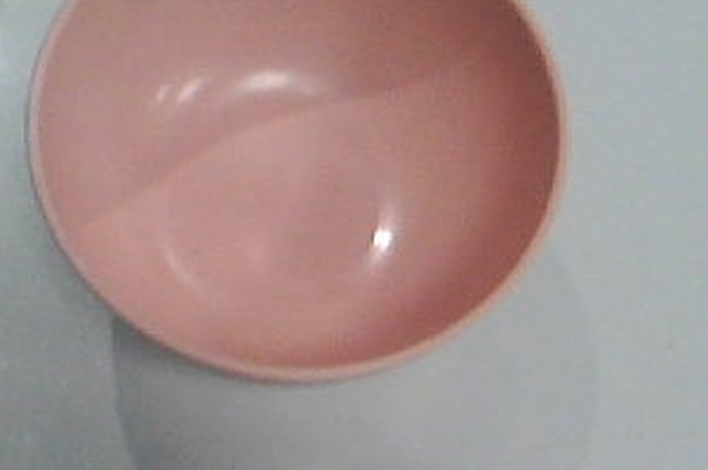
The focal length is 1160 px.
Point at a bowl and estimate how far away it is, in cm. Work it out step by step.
Position in the image: (295, 125)
Opposite edges: (29, 136), (563, 136)
Apparent size = 563 − 29 = 534 px
Physical size ≈ 14.0 cm
Depth = focal length × physical size ÷ apparent size = 1160 × 14.0 ÷ 534 = 30.4 cm
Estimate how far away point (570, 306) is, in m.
0.336
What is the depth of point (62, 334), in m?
0.332
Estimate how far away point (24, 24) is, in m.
0.368
